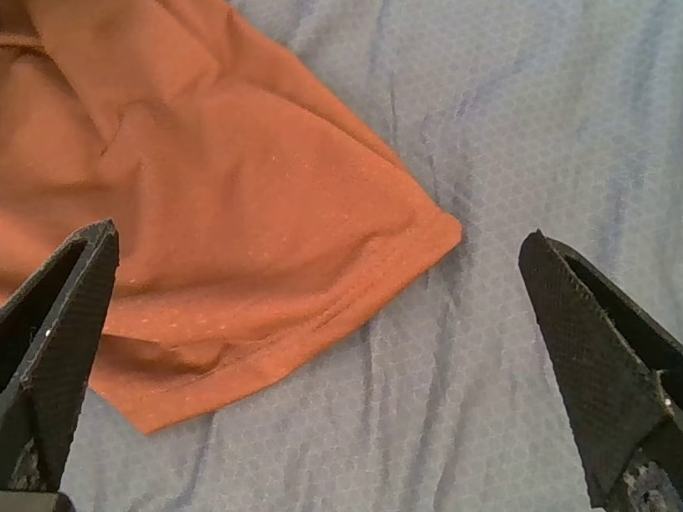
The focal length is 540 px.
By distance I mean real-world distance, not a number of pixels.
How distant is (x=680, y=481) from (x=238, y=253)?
25.0cm

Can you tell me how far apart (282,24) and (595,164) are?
0.696ft

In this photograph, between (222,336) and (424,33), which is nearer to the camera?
(222,336)

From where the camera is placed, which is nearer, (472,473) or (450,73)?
(472,473)

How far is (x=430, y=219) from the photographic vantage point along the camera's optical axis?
0.972ft

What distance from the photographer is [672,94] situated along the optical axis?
32.1cm

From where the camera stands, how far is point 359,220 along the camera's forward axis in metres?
0.297

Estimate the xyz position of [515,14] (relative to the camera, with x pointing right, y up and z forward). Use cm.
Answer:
(10.7, 15.1, 35.1)

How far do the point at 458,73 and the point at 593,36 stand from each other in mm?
80

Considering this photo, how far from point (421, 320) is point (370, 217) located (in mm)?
62

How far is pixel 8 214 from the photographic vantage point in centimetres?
31.1

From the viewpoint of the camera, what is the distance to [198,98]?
321 mm

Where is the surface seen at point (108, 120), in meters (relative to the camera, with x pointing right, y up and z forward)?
(-0.144, 0.084, 0.317)

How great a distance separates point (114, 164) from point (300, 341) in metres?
0.161

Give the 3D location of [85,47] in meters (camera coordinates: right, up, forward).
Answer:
(-0.165, 0.135, 0.329)

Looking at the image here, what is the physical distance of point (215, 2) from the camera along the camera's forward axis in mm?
353

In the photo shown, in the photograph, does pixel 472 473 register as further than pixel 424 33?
No

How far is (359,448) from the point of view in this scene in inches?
11.33

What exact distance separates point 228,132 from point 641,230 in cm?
22.9

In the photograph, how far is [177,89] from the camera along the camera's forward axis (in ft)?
1.079

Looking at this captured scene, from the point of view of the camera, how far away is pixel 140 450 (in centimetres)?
29.7
